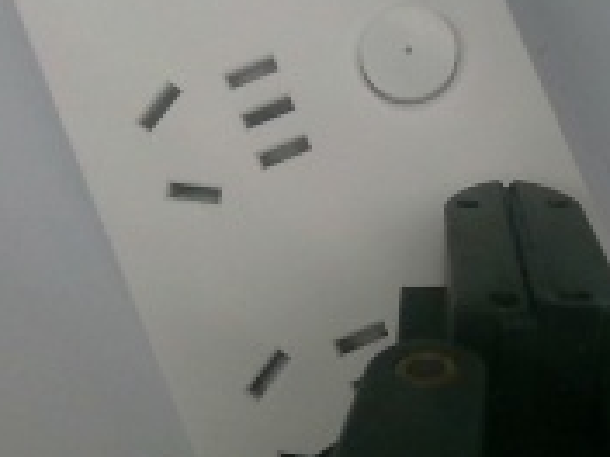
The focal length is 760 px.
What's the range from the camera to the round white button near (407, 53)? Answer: ~0.106m.
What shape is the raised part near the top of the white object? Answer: Round, like a disc
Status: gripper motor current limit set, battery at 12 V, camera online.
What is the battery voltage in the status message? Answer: The battery is at 12 V.
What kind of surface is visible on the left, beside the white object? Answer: It is a plain, smooth-looking grey surface.
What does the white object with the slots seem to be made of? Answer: Plastic
